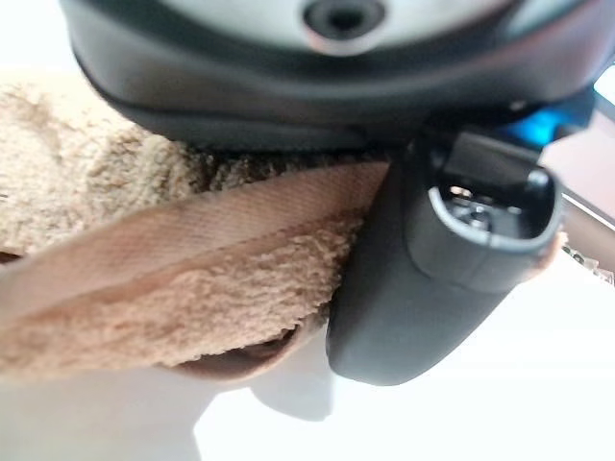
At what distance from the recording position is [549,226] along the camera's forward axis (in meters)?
0.051

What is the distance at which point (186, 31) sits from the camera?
1.68 inches

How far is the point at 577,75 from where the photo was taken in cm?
4.6

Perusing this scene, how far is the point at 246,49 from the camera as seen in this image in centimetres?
4.5

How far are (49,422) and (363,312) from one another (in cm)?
12.2

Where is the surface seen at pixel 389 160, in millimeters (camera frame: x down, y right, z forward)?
(-21, 17, 72)

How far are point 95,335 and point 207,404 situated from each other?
62 millimetres

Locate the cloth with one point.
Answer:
[144, 279]

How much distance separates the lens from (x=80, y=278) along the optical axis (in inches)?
2.59

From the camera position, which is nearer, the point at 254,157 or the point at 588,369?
the point at 254,157

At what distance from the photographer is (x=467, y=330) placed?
0.067m

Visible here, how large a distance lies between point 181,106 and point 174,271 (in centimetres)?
3.7

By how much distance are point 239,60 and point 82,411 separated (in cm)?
13.2

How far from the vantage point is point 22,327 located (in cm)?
6.4

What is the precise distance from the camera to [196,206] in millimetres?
68

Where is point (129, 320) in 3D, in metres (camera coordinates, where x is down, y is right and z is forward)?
(0.019, -0.046, 0.070)

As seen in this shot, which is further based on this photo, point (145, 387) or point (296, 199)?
point (145, 387)

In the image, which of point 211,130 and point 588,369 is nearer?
point 211,130
